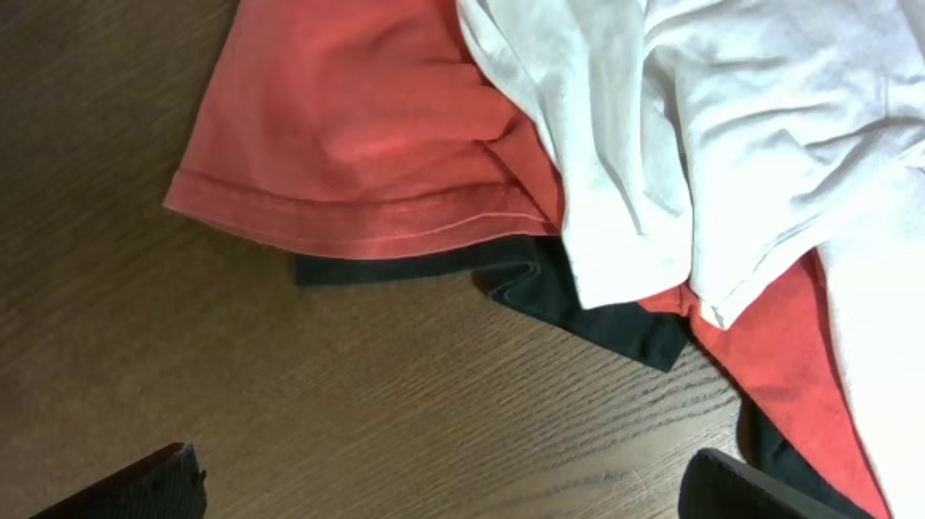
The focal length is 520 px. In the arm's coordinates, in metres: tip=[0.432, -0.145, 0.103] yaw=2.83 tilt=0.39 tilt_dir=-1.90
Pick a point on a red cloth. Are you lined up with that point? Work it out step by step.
Red cloth: pixel (366, 156)
Where the gripper would land: (440, 361)
Error right in the picture ≈ -0.028 m
Error up in the picture ≈ 0.079 m
Picture right, in the arm's axes = (cos(yaw), sin(yaw)) = (cos(2.83), sin(2.83)) = (-0.952, 0.307)
Picture up, in the arm's axes = (-sin(yaw), cos(yaw)) = (-0.307, -0.952)
Move = error right × picture right + error up × picture up = -0.028 × (-0.952, 0.307) + 0.079 × (-0.307, -0.952) = (0.002, -0.084) m
Goal = tip + move = (0.432, -0.145) + (0.002, -0.084) = (0.434, -0.229) m
Length of the move = √(0.002² + (-0.084)²) = 0.084 m
Lined up (within 0.02 m)? 0.084 ≥ 0.02, so no
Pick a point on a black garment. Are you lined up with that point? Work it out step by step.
Black garment: pixel (518, 265)
Where the gripper would land: (440, 361)
Error right in the picture ≈ 0.029 m
Error up in the picture ≈ 0.039 m
Picture right, in the arm's axes = (cos(yaw), sin(yaw)) = (cos(2.83), sin(2.83)) = (-0.952, 0.307)
Picture up, in the arm's axes = (-sin(yaw), cos(yaw)) = (-0.307, -0.952)
Move = error right × picture right + error up × picture up = 0.029 × (-0.952, 0.307) + 0.039 × (-0.307, -0.952) = (-0.040, -0.028) m
Goal = tip + move = (0.432, -0.145) + (-0.040, -0.028) = (0.392, -0.173) m
Length of the move = √((-0.040)² + (-0.028)²) = 0.049 m
Lined up (within 0.02 m)? 0.049 ≥ 0.02, so no
